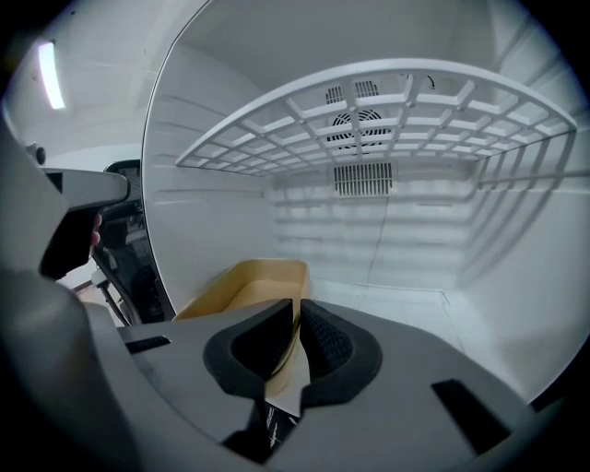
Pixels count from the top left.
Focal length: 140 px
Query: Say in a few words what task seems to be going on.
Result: Moving a tray in or out of a fridge
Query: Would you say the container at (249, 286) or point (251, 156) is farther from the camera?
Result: the container at (249, 286)
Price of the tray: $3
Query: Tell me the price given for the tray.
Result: $3
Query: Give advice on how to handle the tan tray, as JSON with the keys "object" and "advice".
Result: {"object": "tan tray", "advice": "Grip it firmly by the rim, keep it level and move it slowly so it doesn't bump the walls."}
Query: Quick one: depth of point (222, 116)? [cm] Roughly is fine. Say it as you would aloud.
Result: fifteen centimetres
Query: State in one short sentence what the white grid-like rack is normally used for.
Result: It is normally used to hold items up while letting air flow around them.
